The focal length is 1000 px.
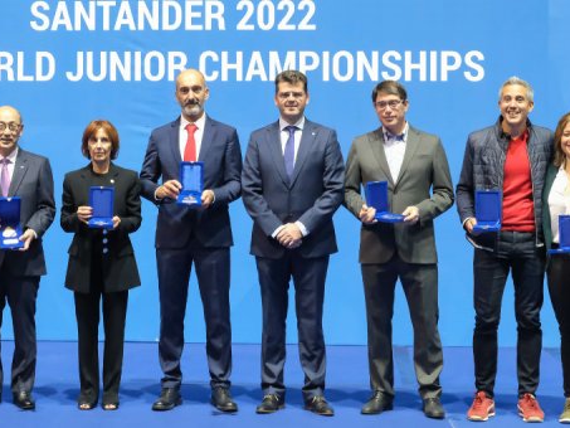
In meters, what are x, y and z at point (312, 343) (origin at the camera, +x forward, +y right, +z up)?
(5.03, 0.14, -0.64)

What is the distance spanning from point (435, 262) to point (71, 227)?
1.81 meters

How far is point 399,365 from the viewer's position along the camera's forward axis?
6.33 m

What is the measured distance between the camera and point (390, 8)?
6.82 m

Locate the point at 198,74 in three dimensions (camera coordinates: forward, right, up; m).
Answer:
(5.00, -0.43, 0.70)

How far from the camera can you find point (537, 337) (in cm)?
504

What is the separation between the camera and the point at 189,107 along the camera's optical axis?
5041 mm

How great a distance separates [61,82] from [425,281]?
3.18 metres

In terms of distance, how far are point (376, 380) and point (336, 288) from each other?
6.37 ft

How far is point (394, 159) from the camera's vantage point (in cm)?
501

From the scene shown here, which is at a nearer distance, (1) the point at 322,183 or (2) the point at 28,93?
(1) the point at 322,183

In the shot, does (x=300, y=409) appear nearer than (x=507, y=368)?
Yes

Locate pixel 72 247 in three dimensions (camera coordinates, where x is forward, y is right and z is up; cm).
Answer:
(503, -108, -17)

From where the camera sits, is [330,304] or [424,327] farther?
[330,304]

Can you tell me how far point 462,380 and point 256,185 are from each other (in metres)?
1.83

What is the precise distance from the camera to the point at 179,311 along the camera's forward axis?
5108mm

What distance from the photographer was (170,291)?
5.08 metres

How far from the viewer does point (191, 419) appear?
15.9ft

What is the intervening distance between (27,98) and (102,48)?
0.63m

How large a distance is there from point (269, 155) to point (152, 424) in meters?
1.43

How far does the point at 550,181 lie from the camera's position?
4.88 metres
